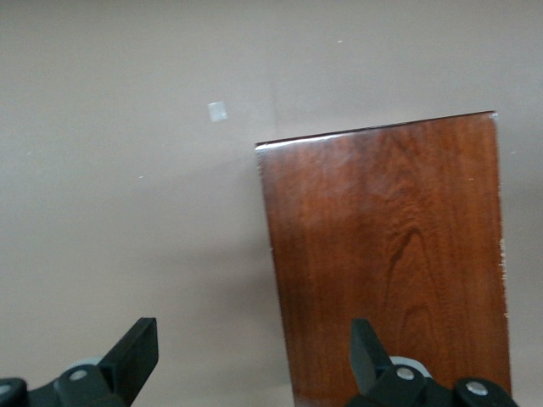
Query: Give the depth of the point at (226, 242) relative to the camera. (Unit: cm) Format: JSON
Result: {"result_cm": 56.2}
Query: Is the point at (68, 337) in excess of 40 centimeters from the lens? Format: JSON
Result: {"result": true}
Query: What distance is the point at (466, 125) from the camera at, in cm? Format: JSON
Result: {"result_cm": 34.4}
